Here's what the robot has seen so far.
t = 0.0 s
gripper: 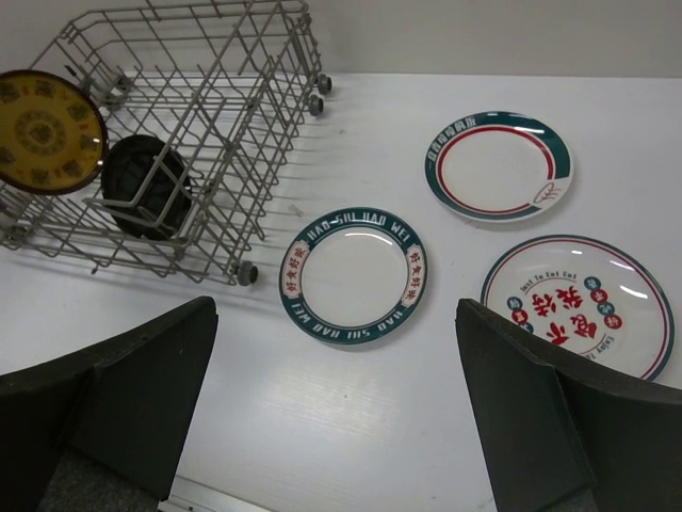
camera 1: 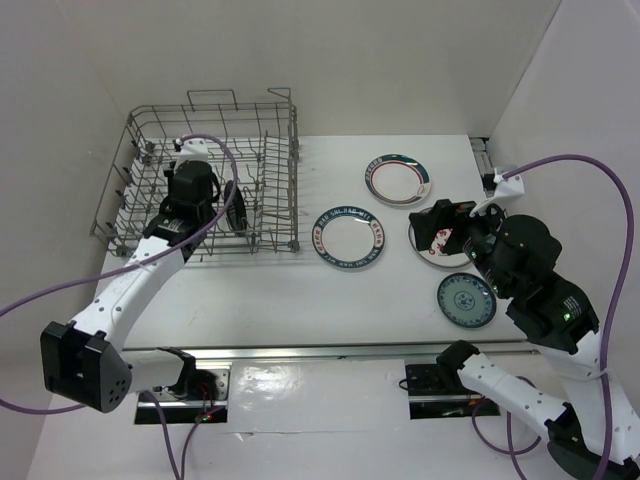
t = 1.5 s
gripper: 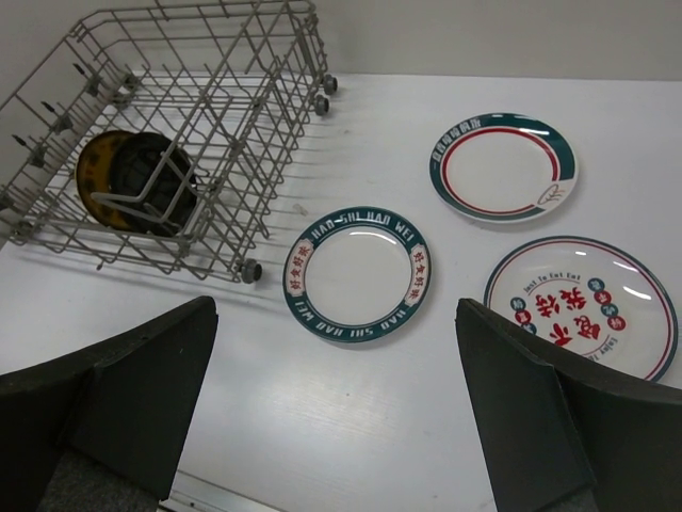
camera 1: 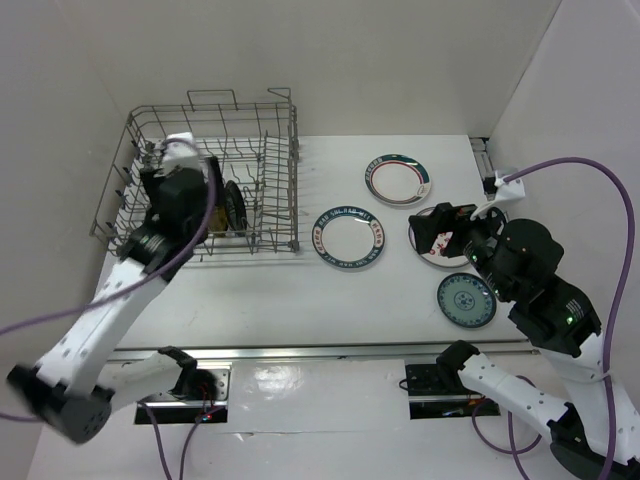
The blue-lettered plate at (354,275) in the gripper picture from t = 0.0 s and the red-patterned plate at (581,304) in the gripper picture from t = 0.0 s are 10.9 in apart.
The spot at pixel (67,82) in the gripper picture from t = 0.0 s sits 20.3 in from the camera.
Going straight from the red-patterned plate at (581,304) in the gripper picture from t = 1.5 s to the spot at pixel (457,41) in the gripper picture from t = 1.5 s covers 17.4 in.
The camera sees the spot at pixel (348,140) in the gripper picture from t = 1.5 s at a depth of 27.4 in.
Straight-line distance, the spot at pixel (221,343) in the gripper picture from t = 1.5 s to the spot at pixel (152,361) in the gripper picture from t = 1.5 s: 19.2 in.
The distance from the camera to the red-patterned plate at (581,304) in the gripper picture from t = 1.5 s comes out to 19.2 in.
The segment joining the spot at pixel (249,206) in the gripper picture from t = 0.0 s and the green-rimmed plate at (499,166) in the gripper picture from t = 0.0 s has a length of 14.9 in.
